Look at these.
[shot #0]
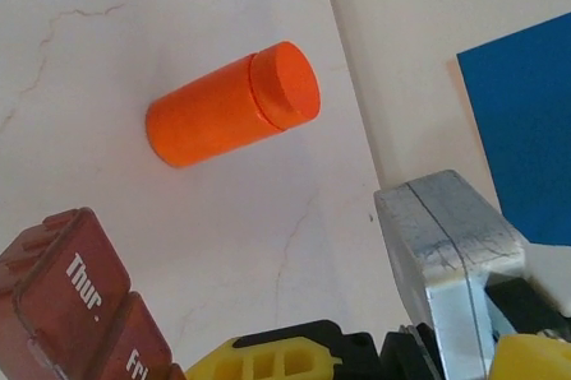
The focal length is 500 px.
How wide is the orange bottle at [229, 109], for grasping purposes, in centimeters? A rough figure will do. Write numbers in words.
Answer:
Five centimetres
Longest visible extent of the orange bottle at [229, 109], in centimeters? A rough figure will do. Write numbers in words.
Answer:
Twelve centimetres
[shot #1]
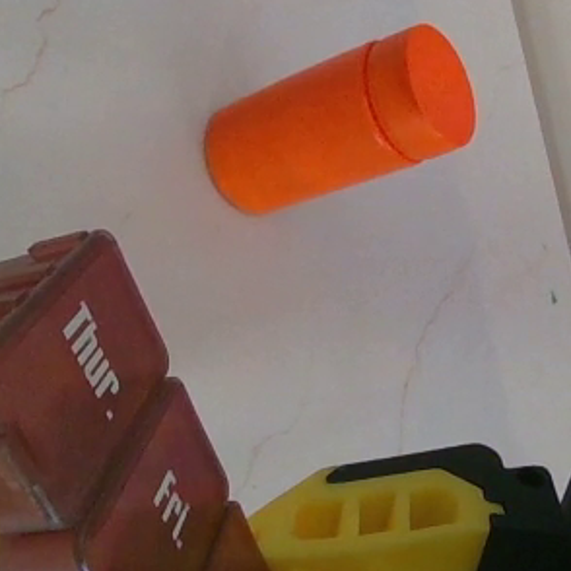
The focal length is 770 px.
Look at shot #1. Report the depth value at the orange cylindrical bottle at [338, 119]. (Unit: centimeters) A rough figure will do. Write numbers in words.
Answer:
Twenty-nine centimetres
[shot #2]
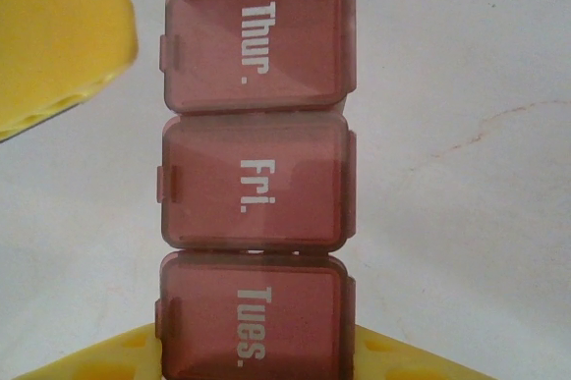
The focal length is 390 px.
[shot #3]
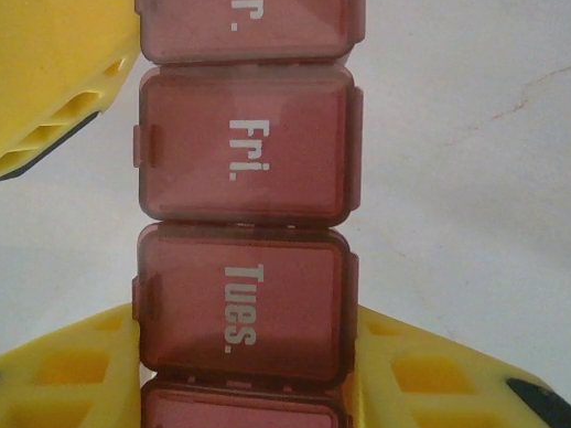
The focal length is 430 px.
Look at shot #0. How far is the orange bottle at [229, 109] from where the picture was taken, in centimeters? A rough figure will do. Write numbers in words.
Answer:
Thirty centimetres
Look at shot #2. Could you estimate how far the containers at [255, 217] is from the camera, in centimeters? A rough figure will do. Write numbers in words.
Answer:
Eight centimetres
